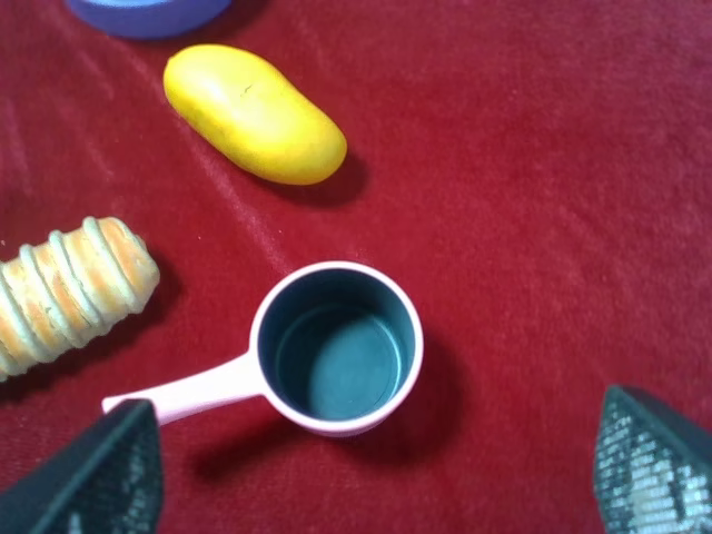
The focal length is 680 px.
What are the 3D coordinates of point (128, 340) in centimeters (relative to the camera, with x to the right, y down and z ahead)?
(-13.3, 4.3, 39.5)

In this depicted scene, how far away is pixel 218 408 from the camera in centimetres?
38.3

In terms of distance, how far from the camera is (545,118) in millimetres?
461

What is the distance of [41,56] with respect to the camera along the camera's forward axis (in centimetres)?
46.6

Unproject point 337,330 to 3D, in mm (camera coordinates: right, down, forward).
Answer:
(-12, 37, 398)

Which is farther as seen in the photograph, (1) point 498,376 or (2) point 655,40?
(2) point 655,40

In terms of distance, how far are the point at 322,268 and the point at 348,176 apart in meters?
0.105

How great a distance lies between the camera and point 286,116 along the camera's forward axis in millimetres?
394

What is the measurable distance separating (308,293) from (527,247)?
0.144m

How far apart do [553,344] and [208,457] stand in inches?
8.18

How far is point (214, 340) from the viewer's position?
1.300 ft

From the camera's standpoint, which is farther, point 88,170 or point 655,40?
point 655,40

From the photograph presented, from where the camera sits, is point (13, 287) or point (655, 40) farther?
point (655, 40)

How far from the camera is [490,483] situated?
1.223 ft

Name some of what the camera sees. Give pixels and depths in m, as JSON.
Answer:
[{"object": "pink saucepan", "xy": [339, 347], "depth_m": 0.394}]

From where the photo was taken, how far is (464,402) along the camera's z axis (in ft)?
1.273

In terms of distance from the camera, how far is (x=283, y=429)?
1.245 ft

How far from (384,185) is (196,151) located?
12.4 cm
